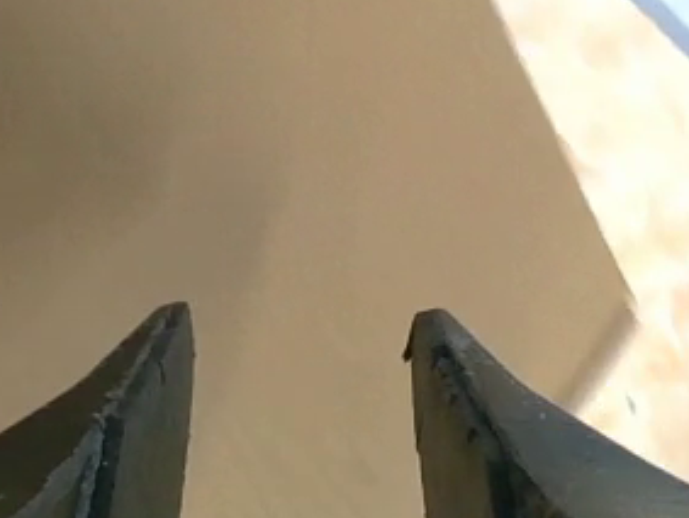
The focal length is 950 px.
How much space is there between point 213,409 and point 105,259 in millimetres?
39

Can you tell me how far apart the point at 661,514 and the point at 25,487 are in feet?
0.171

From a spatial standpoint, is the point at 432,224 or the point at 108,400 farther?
the point at 432,224

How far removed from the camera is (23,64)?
0.521ft

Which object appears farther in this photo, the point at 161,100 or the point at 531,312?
the point at 531,312

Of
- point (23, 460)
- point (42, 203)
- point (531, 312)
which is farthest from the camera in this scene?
point (531, 312)

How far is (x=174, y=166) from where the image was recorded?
17.9 cm

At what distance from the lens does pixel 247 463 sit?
19.8cm

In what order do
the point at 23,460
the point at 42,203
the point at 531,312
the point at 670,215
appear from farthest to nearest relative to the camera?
the point at 670,215, the point at 531,312, the point at 42,203, the point at 23,460

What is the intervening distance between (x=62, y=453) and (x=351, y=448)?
0.431ft

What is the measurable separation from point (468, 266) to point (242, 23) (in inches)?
3.38

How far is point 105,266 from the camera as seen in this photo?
0.565ft

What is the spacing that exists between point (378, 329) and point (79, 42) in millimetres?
93

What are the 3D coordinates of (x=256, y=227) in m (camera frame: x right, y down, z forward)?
(-0.018, -0.007, 0.193)

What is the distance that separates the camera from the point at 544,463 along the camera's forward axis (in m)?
0.090

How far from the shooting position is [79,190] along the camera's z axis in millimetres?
168

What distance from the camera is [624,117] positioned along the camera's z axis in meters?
0.370

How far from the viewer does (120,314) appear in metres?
0.175

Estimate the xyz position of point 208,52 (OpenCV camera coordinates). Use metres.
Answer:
(-0.027, -0.040, 0.181)

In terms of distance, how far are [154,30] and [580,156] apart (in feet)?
0.717

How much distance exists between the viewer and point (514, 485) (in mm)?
86

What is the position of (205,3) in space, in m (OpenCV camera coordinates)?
(-0.027, -0.049, 0.180)

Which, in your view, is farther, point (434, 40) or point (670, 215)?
point (670, 215)
